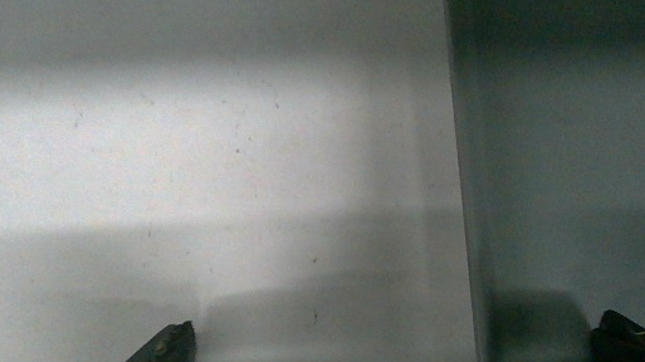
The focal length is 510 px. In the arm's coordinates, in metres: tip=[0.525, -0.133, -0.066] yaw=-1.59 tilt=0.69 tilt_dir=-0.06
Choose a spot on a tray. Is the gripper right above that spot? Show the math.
Tray: at (597, 165)
Going straight down, the gripper lands at: (387, 337)
Error right in the picture: about 0.049 m
Error up in the picture: about 0.036 m
Picture right, in the arm's axes = (cos(yaw), sin(yaw)) = (cos(-1.59), sin(-1.59)) = (-0.019, -1.000)
Picture up, in the arm's axes = (-sin(yaw), cos(yaw)) = (1.000, -0.019)
Move = error right * picture right + error up * picture up = 0.049 * (-0.019, -1.000) + 0.036 * (1.000, -0.019) = (0.035, -0.050) m
New position = tip + move = (0.525, -0.133) + (0.035, -0.050) = (0.560, -0.183) m
Length of the move = sqrt(0.035^2 + (-0.050)^2) = 0.061 m
Lined up (within 0.02 m)? 0.061 >= 0.02, so no
